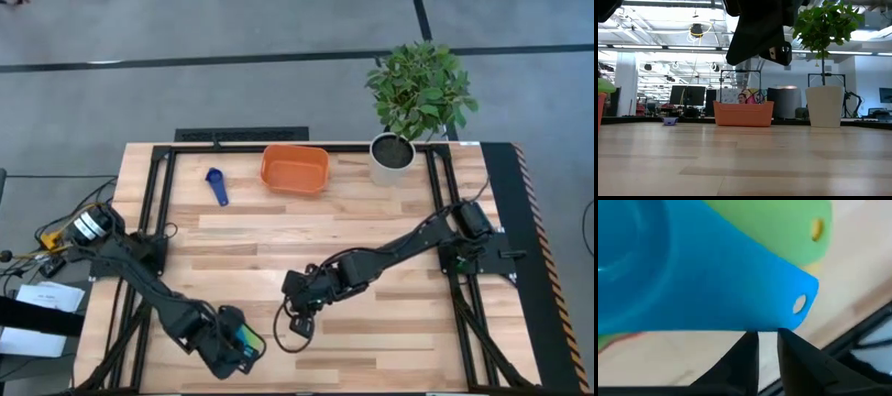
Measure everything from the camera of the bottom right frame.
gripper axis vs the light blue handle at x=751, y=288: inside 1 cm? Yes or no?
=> no
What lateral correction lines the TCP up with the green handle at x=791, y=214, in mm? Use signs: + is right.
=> +11
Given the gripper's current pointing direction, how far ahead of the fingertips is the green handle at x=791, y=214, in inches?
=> 0.7
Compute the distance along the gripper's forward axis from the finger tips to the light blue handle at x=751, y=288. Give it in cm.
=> 0.6
